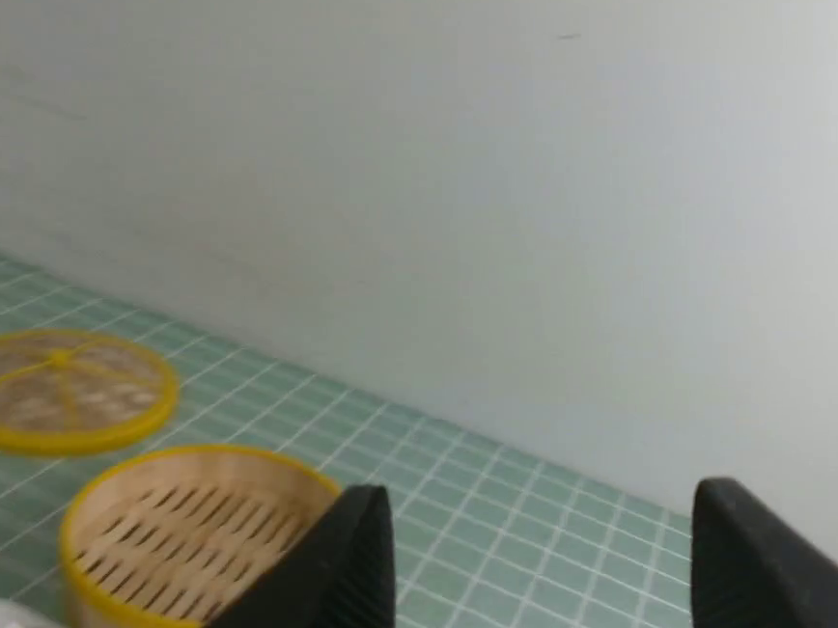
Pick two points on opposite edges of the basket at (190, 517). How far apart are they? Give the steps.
Physical span ≈ 21.8 cm
Edges: (72, 619), (265, 451)
Span in pixels = √((265 − 72)² + (619 − 451)²) = 256 px
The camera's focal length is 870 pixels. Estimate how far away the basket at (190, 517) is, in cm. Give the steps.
Depth = focal length × physical span ÷ span in pixels = 870 × 21.8 ÷ 256 = 74.1 cm
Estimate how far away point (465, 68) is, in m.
0.834
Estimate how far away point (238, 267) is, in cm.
103.0
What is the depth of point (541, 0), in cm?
78.7
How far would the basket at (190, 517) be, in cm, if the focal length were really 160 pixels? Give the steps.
Depth = focal length × physical span ÷ span in pixels = 160 × 21.8 ÷ 256 = 13.6 cm
